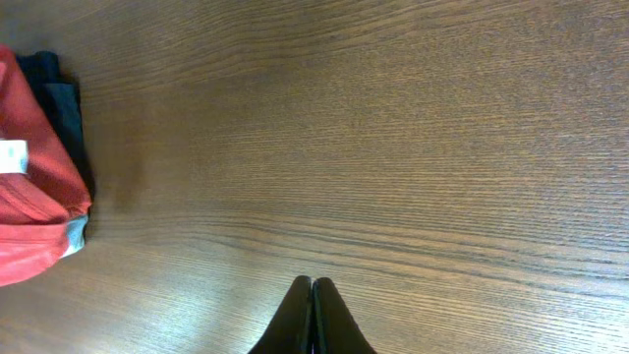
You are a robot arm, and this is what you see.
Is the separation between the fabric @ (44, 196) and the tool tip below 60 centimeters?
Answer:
Yes
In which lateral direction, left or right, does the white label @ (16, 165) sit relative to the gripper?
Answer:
left
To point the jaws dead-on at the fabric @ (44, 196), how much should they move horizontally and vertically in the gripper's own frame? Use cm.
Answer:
27 to the left; 8 down
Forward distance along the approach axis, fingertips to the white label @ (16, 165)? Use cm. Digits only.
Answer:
20
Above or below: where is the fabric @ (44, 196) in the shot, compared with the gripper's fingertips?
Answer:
Above
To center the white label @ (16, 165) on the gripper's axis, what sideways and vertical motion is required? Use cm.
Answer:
28 to the left; 4 down
